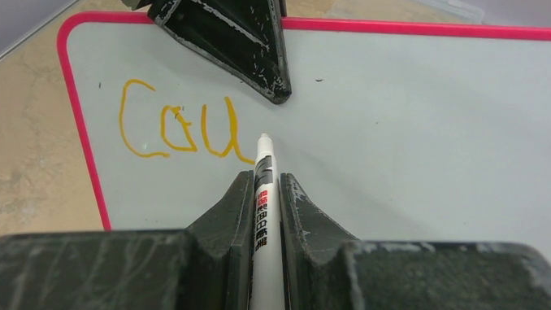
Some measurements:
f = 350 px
How long is the orange-yellow handwritten lettering at x=167, y=108? Use a full sentence.

The length of the orange-yellow handwritten lettering at x=167, y=108 is about 3 cm.

When you look at this photo, can you tell me which of the two, the orange-yellow handwritten lettering at x=167, y=108 or the white marker, is positioned farther away from the camera that took it? Use a full sentence.

Between the orange-yellow handwritten lettering at x=167, y=108 and the white marker, the object deeper in the scene is the orange-yellow handwritten lettering.

Judging from the image, how far is the white marker at x=268, y=191 from the whiteboard at x=440, y=133? Use a full sentence.

A straight line from the white marker at x=268, y=191 to the whiteboard at x=440, y=133 would be 13 cm long.

